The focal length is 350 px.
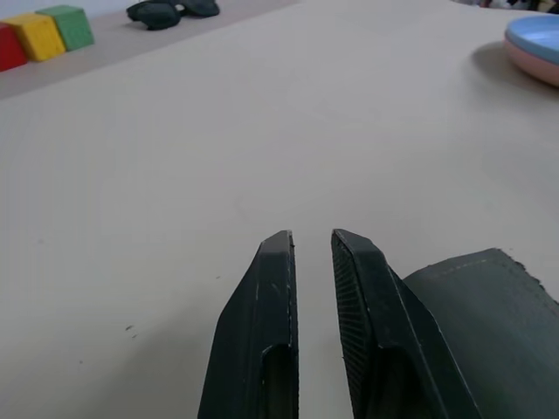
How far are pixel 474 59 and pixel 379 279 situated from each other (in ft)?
1.26

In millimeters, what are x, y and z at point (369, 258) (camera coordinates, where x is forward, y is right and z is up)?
(75, 20, -11)

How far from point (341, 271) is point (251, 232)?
0.10 metres

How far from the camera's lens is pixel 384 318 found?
0.06 meters

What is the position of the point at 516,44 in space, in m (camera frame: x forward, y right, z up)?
(0.328, 0.228, 0.160)

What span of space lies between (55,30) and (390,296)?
0.51 metres

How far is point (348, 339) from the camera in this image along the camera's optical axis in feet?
0.24

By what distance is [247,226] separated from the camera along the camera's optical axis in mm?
188

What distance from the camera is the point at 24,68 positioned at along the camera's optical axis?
1.262ft

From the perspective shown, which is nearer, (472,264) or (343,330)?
(343,330)

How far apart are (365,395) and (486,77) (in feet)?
1.18

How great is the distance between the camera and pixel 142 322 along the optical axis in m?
0.14

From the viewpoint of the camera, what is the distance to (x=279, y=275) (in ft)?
0.24

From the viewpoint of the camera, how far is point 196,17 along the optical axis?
0.52 m

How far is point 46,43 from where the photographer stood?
0.41m

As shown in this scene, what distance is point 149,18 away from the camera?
19.04 inches

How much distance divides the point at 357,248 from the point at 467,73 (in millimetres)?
337

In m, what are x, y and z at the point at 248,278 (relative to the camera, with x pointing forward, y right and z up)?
(0.075, -0.007, -0.015)
